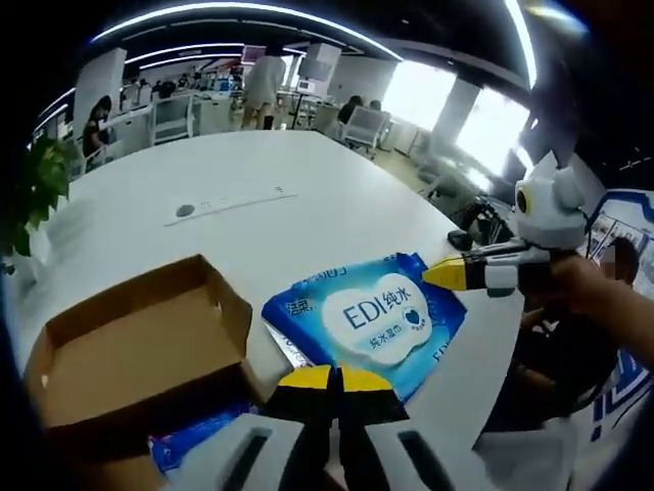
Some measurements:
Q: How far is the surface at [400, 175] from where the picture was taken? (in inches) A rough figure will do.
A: ~115 inches
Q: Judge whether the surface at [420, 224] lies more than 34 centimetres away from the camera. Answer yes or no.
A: yes
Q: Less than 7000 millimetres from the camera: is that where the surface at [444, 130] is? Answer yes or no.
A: yes
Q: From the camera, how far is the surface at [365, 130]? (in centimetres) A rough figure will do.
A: ~246 centimetres
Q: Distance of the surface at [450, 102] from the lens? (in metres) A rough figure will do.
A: ~2.86 metres
